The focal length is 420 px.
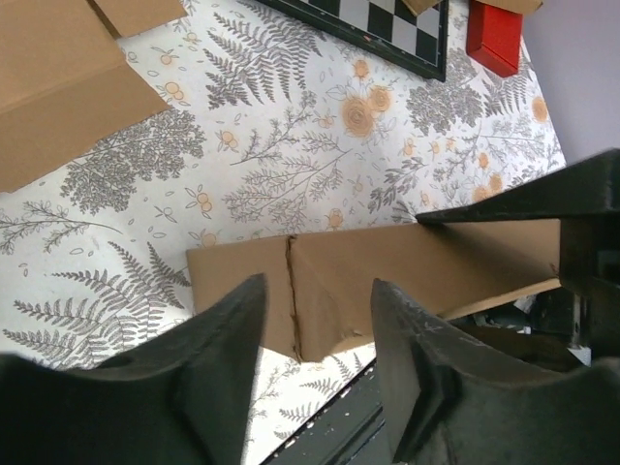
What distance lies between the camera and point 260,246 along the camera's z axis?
22.5 cm

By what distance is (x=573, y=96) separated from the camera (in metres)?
0.637

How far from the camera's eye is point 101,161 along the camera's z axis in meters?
0.324

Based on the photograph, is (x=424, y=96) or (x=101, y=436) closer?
(x=101, y=436)

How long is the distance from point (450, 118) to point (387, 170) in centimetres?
13.7

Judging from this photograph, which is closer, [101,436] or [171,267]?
[101,436]

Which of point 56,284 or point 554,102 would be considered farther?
point 554,102

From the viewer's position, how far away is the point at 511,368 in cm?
6.8

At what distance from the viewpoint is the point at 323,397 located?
1.336ft

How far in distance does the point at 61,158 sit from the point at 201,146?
12.0 cm

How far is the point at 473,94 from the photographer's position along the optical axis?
1.828 ft

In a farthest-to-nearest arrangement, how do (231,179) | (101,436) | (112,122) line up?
(231,179) → (112,122) → (101,436)

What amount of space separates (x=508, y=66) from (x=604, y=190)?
507 millimetres

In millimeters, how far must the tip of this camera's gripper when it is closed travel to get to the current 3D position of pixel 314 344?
49

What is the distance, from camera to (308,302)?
0.621 feet

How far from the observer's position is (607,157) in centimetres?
13.8

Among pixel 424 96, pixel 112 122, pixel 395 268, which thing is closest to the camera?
pixel 395 268

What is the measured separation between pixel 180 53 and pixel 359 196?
0.218 meters

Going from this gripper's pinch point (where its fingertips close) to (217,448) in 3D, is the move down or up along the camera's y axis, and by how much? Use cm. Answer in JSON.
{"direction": "down", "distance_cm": 2.5}

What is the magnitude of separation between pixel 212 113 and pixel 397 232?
0.223 m

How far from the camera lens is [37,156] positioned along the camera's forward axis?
0.265 meters

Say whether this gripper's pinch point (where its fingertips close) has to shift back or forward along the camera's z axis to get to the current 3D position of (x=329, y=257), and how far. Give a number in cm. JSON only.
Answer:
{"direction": "forward", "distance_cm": 4.8}

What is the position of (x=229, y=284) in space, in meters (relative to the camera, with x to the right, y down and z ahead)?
(-0.052, 0.033, 0.269)

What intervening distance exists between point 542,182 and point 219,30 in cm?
31.9

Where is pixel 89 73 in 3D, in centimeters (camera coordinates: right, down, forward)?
(-16.0, -11.6, 30.7)

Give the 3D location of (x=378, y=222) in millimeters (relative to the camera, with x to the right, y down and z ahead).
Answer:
(75, -11, 457)

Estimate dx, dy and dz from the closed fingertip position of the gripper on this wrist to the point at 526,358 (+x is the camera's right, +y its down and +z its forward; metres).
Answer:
(0.095, 0.037, 0.034)
